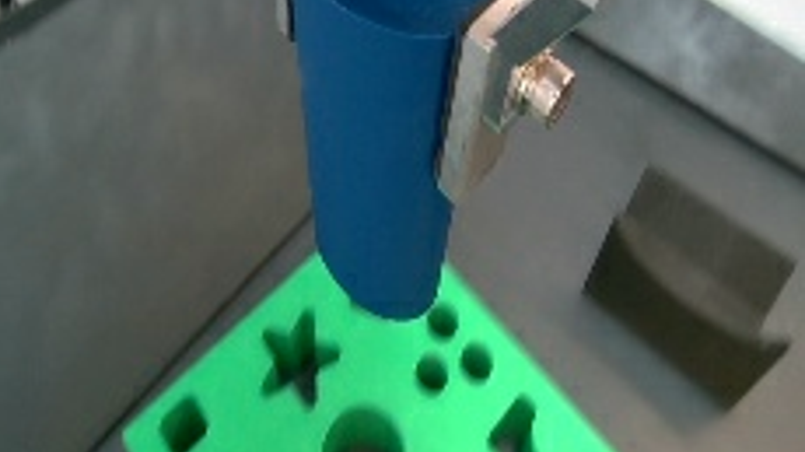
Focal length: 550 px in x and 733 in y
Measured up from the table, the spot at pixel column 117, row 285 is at 2.0 inches.
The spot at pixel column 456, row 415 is 2.0 inches above the table.
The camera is 15.4 inches above the table.
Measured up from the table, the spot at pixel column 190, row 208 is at 2.1 inches.
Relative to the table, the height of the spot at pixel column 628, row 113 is 0.0 inches.
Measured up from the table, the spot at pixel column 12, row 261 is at 3.5 inches.
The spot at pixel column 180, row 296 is 1.0 inches above the table.
